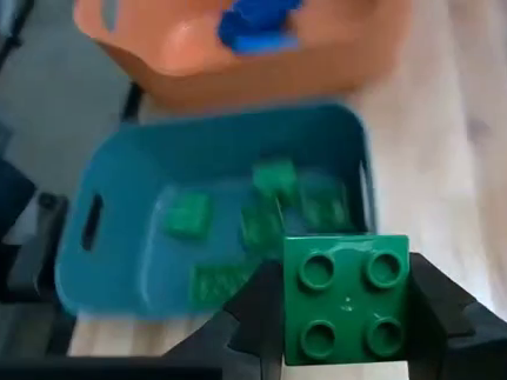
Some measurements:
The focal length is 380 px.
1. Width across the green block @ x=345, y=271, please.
27 mm
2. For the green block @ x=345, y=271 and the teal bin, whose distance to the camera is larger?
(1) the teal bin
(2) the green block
(1)
